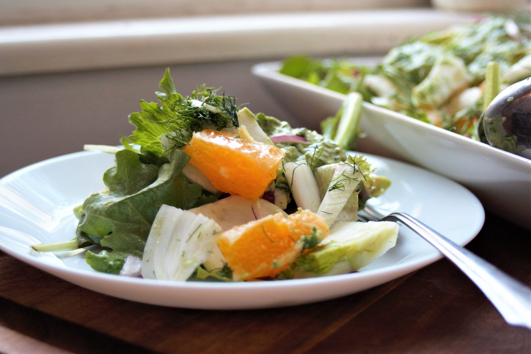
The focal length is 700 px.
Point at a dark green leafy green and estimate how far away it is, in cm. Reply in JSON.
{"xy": [135, 205], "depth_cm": 33.3}
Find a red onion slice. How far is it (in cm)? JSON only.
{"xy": [288, 139], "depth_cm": 37.5}
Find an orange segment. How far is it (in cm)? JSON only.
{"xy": [267, 243], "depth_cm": 28.6}
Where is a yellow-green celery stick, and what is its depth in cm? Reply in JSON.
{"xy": [349, 120], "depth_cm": 44.8}
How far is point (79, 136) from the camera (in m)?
0.612
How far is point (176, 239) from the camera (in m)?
0.302
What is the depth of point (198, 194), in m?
0.336
